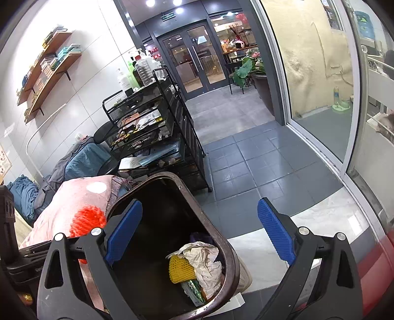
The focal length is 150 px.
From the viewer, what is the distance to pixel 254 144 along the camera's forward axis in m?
1.34

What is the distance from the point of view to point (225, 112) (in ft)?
7.87

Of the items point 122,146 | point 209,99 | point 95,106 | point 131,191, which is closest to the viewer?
point 131,191

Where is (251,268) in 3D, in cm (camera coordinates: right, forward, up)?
(25.5, 57.7, -53.8)

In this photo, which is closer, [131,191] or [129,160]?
[131,191]

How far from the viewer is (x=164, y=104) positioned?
678mm

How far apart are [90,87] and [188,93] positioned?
3.35 metres

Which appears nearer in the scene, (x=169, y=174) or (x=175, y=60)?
(x=169, y=174)

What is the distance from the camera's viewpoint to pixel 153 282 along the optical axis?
0.27 m

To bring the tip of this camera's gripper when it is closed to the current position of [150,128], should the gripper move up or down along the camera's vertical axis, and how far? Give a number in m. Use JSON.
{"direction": "up", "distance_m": 0.171}

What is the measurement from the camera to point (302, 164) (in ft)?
3.02

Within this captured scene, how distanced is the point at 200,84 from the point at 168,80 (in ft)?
11.42

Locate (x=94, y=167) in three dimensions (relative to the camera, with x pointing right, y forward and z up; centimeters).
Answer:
(-89.0, 105.1, -6.7)

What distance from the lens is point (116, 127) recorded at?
0.73m

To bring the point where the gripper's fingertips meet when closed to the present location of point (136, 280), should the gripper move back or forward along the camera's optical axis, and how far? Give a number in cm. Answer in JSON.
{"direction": "forward", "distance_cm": 9.0}

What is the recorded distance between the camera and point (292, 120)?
4.017ft

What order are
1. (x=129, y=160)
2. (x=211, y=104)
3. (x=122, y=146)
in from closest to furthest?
(x=122, y=146)
(x=129, y=160)
(x=211, y=104)

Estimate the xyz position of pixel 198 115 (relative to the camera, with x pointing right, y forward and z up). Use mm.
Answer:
(-32, 2704, 792)

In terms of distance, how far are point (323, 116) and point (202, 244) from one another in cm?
156.6

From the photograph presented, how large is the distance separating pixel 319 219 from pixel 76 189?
1.09 meters

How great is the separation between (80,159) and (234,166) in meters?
1.26

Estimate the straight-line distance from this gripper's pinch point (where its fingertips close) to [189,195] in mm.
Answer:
129

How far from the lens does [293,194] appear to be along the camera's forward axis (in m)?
0.80

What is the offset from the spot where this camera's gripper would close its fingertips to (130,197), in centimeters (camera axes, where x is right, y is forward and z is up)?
(-16.7, 19.9, -5.4)

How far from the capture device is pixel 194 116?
9.085 ft

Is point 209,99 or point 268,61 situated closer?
point 268,61

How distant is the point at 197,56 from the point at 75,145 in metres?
3.75
